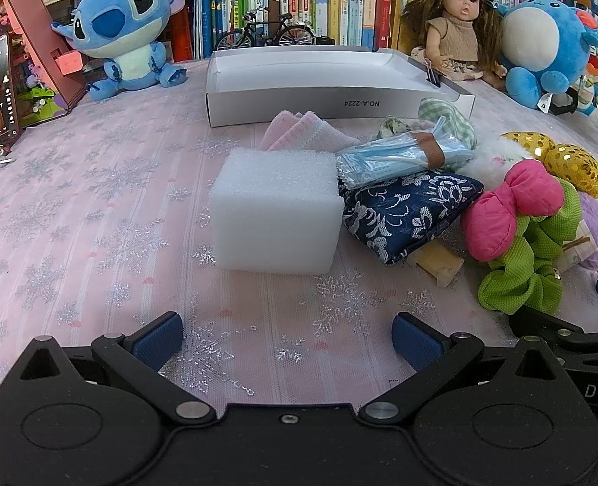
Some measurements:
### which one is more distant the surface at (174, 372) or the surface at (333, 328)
The surface at (333, 328)

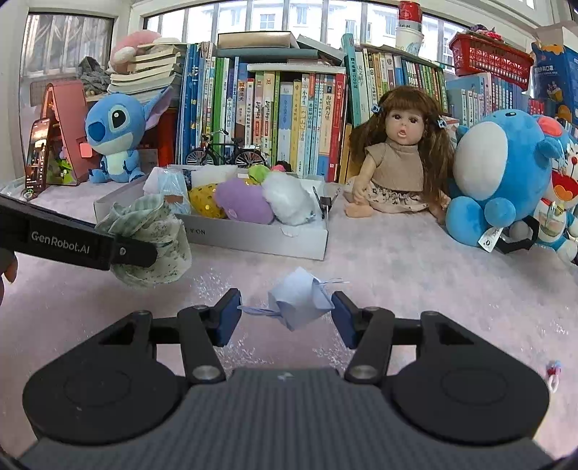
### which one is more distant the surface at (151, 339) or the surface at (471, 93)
The surface at (471, 93)

